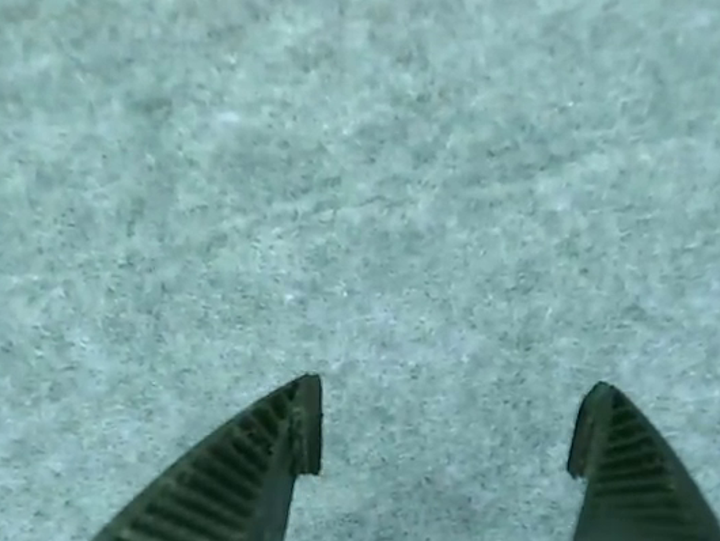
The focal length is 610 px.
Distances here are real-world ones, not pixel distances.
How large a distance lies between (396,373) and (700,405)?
0.270 ft

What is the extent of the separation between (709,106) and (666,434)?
0.282 ft

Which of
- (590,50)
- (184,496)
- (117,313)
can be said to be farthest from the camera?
(117,313)

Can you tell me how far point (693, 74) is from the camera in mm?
145

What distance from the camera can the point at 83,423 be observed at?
6.83 inches

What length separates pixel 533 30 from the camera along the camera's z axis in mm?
145

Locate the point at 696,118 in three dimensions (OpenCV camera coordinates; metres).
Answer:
(0.081, -0.036, 0.147)

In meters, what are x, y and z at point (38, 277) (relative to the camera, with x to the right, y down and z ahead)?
(-0.085, 0.002, 0.164)

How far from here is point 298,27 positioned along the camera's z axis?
0.482 feet

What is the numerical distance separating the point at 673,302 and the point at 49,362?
0.168 metres

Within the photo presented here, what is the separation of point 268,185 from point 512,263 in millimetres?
66

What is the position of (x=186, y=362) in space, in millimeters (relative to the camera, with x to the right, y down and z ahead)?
(-47, 25, 168)

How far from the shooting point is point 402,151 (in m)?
0.152

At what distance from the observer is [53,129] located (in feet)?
0.509

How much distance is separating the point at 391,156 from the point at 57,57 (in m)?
0.084

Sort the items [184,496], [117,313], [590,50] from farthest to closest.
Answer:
[117,313], [590,50], [184,496]

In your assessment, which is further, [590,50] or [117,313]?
[117,313]

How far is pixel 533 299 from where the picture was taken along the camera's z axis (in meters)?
0.159

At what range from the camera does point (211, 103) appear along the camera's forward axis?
15.2 cm

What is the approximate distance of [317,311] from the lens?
16.3 cm

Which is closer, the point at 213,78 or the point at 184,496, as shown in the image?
the point at 184,496

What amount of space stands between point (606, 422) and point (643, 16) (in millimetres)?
95
